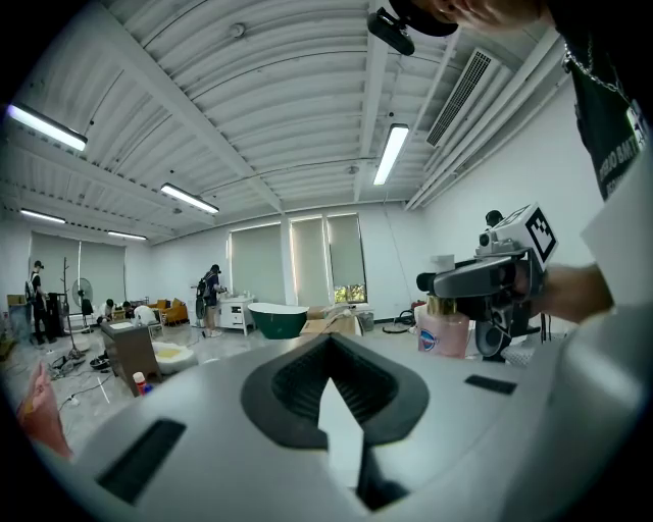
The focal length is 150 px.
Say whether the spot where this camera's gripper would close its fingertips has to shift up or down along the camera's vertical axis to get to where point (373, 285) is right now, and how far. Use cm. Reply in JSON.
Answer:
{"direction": "down", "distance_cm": 54.2}

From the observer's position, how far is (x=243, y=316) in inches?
120.02

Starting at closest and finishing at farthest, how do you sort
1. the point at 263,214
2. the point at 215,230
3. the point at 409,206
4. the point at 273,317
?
the point at 273,317 → the point at 409,206 → the point at 263,214 → the point at 215,230

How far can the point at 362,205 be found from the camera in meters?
3.548

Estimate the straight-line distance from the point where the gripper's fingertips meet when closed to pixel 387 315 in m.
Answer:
3.675

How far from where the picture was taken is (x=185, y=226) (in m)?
3.658

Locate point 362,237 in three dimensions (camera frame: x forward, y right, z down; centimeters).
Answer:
(350.3, 83.2, -53.5)

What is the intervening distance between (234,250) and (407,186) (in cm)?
458.2

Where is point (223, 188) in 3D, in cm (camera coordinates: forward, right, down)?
(241.8, -193.0, -135.2)

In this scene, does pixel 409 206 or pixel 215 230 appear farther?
pixel 215 230

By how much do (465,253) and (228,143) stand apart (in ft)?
12.663

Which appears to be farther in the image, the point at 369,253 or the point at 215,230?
the point at 215,230

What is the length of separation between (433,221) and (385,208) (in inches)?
45.00

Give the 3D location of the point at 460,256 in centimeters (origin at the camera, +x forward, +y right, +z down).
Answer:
(219.8, 234.1, -6.2)

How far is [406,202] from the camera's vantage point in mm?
3288

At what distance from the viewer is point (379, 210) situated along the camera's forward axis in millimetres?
3482

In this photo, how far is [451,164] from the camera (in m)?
1.651

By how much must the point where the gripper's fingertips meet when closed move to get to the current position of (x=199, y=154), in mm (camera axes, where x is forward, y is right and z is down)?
(1364, -1731, -1485)

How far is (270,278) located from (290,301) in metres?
0.741

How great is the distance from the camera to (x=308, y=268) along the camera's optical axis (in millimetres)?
3643

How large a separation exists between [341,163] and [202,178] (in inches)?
92.20

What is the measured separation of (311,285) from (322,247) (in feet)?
3.155

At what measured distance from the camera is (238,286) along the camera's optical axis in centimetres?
372.6

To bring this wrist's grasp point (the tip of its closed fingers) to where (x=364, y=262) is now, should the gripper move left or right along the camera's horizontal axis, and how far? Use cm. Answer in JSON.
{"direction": "right", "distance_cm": 86.1}

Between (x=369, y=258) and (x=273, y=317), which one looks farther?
(x=369, y=258)

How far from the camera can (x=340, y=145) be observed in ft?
5.984

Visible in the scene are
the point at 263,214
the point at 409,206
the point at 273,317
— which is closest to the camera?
the point at 273,317
